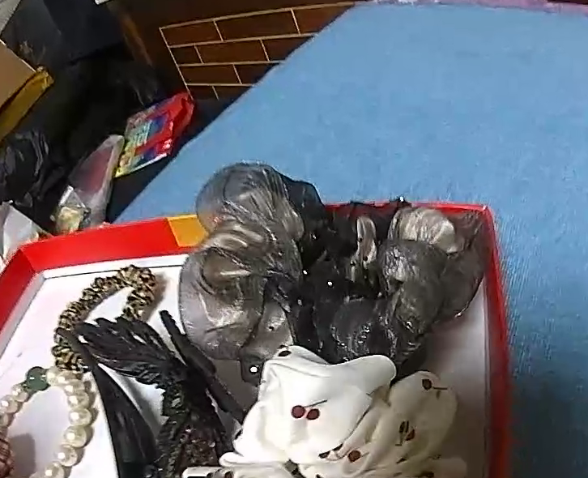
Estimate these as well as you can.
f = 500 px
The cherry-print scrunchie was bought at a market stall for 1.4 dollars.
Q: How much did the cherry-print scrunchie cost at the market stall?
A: It cost 1.4 dollars.
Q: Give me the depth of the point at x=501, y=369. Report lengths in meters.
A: 0.140 m
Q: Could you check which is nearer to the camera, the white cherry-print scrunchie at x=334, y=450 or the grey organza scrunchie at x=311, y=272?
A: the white cherry-print scrunchie
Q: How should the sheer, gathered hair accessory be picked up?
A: Gently, without snagging the fabric.
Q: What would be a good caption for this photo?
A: A little box of scrunchies, pearls and other accessories.
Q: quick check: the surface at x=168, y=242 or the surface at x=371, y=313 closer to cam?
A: the surface at x=371, y=313
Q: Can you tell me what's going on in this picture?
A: A shallow box with red edges holds hair accessories and beaded items, including a dark sheer scrunchie and a white one with a cherry print, beside a blue cloth surface.
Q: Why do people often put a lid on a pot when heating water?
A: A lid traps heat, so the water boils sooner.
